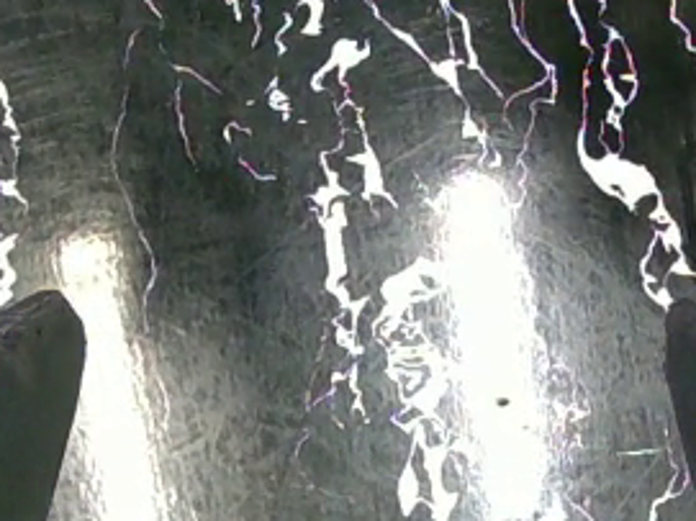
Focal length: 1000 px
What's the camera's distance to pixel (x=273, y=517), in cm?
Maybe 33.3 centimetres.
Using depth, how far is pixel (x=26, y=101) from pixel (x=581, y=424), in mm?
roughly 211 millimetres
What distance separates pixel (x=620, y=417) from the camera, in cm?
Estimated at 34.5 centimetres.
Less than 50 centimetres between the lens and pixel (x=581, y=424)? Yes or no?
Yes.
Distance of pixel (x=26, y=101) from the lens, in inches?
Approximately 12.4 inches.
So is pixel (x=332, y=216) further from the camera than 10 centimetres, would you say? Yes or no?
Yes.
